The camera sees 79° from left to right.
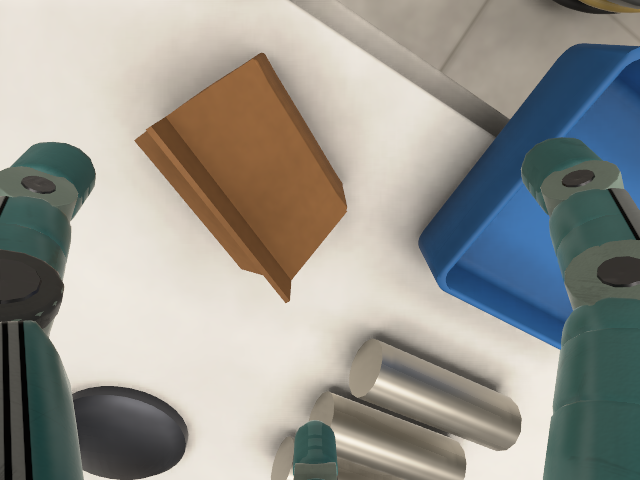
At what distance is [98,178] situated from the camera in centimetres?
21.2

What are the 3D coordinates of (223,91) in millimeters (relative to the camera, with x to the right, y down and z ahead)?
(-36, -55, 144)

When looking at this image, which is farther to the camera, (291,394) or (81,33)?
(291,394)

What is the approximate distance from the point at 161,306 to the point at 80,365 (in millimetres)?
85

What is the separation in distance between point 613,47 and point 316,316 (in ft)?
0.680

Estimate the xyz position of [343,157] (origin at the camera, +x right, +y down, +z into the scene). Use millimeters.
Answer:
(13, -45, 211)

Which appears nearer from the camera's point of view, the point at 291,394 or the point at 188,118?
the point at 188,118

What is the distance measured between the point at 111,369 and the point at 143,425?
0.163 feet

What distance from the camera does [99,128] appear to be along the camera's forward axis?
20.0cm

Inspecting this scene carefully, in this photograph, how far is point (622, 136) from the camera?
0.673 feet

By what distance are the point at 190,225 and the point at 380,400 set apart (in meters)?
0.160

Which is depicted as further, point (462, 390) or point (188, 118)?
point (462, 390)

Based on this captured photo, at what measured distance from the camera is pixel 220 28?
180 mm

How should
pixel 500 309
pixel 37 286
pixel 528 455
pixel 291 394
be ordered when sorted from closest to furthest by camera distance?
pixel 37 286 → pixel 500 309 → pixel 291 394 → pixel 528 455

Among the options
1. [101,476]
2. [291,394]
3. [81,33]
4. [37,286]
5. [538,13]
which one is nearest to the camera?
[37,286]

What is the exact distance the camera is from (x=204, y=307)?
0.842 feet

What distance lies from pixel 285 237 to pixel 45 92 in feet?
0.470

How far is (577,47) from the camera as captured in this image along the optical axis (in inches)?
7.02

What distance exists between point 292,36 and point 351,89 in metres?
0.037

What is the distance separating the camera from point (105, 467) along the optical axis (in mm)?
313

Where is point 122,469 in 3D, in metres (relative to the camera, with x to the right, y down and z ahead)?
(-0.161, 0.187, 0.315)

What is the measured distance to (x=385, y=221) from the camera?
230 mm

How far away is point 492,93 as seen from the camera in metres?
0.923
